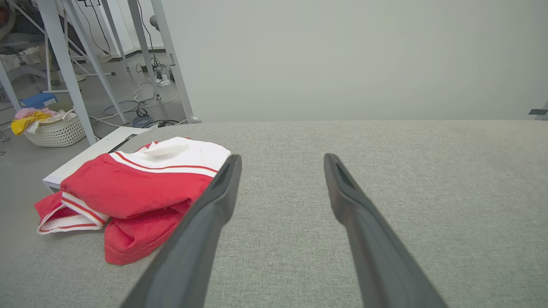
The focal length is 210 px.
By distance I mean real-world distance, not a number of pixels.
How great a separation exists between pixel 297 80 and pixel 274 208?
0.472 m

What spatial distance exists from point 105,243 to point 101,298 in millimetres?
54

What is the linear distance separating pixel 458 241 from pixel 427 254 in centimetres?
4.4

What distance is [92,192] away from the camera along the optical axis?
0.744ft

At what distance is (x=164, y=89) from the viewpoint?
5.604 ft

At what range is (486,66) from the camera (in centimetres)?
56.6

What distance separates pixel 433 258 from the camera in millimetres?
206

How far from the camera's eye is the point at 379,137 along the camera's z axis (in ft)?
1.255

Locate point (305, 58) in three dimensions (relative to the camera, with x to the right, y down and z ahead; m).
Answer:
(0.091, -0.252, 0.595)

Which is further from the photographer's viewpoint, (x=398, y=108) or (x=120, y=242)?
(x=398, y=108)

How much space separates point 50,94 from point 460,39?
192.6 cm

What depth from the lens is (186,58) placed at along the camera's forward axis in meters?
0.620

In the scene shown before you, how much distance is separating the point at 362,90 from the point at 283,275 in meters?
0.591

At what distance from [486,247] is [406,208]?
3.29 inches

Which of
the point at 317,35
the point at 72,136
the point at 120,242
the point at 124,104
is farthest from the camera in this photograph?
the point at 124,104

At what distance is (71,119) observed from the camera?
102.3cm

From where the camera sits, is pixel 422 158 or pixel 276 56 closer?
pixel 422 158

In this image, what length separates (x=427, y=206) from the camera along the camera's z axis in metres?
0.252

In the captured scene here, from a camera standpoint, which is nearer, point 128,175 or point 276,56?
point 128,175

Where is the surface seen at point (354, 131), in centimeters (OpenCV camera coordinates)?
(15.9, -3.1, 40.9)

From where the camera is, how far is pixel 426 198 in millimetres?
262

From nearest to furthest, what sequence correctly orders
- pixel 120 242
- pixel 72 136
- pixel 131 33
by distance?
pixel 120 242 → pixel 72 136 → pixel 131 33

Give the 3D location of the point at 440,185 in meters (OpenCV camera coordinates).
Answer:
(0.229, 0.052, 0.278)
